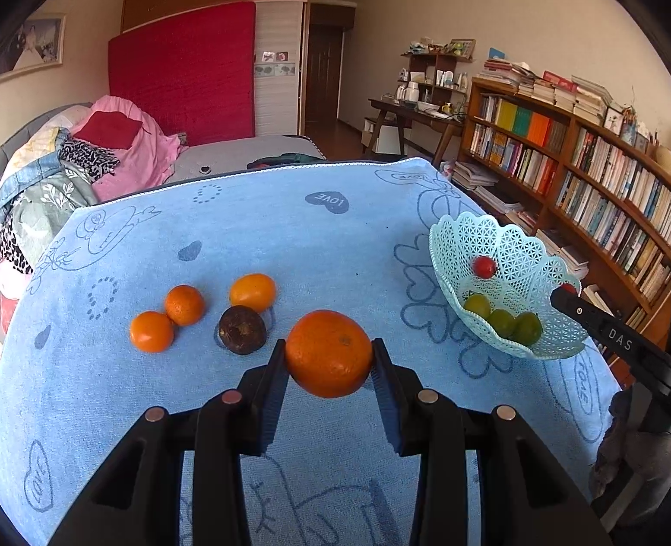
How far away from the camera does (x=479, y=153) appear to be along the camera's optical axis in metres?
1.491

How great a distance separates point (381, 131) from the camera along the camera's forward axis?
2535mm

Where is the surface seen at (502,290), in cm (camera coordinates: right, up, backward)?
(20.3, -2.1, -27.8)

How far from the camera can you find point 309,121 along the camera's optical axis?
14.359 ft

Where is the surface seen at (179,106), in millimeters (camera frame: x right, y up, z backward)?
(-1648, 1799, -2068)

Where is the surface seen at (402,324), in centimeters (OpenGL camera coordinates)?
(6.4, -4.8, -24.4)

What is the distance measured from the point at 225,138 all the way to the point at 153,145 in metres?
1.358

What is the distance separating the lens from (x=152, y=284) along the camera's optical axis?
0.244 meters

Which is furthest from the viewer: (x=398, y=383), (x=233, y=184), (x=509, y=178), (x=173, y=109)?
(x=173, y=109)

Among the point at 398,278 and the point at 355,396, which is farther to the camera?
the point at 398,278

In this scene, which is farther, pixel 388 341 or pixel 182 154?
pixel 182 154

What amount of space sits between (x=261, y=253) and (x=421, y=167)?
1.453 feet

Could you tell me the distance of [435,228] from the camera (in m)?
0.264

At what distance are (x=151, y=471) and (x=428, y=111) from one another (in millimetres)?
2094

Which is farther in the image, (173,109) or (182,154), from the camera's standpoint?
(173,109)

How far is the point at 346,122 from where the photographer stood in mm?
4425

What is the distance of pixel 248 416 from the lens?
7.1 cm

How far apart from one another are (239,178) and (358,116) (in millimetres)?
4155

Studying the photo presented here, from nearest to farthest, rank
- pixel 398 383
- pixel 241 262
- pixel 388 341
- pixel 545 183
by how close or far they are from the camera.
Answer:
pixel 398 383, pixel 388 341, pixel 241 262, pixel 545 183

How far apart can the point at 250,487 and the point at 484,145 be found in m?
1.954

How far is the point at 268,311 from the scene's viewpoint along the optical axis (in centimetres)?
24.3

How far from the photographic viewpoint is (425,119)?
1.566 metres

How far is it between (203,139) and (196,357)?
3.012 m
